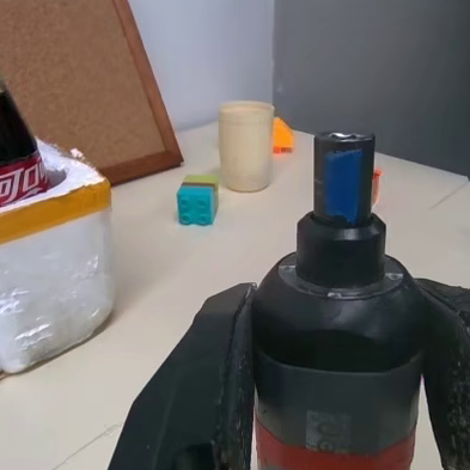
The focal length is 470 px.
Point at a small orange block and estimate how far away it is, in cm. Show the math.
Pixel: (284, 139)
Edge pixels: (283, 122), (283, 152)
Size in the image = 152 − 122 = 30 px
Physical size ≈ 4.1 cm
Distance = focal length × physical size / size in the image = 470 × 4.1 / 30 = 64.2 cm
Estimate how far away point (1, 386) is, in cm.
26.1
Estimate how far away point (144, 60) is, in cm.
54.6
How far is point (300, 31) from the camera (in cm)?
79.3
